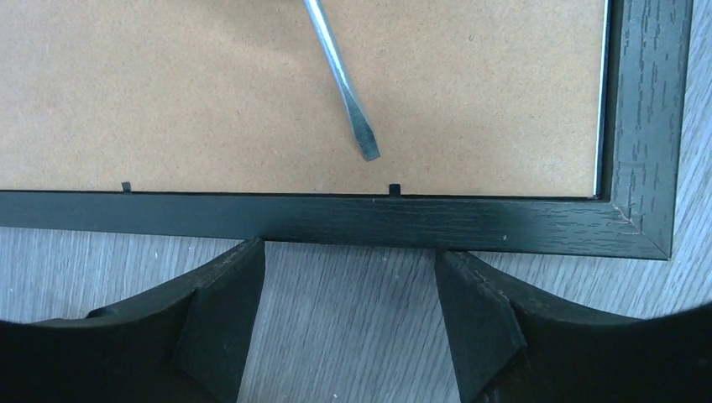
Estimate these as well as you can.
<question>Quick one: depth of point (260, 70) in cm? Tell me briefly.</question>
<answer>Roughly 14.7 centimetres.</answer>
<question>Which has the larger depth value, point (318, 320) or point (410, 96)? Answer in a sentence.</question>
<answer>It would be point (318, 320).</answer>
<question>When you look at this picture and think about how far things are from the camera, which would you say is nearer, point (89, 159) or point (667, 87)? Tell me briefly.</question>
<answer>Should be point (667, 87).</answer>
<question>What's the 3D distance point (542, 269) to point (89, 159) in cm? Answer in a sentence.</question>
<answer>It comes to 21.2 centimetres.</answer>
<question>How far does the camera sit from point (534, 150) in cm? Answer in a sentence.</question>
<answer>Point (534, 150) sits about 12.2 centimetres away.</answer>
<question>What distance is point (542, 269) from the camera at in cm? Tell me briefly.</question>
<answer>About 14.3 centimetres.</answer>
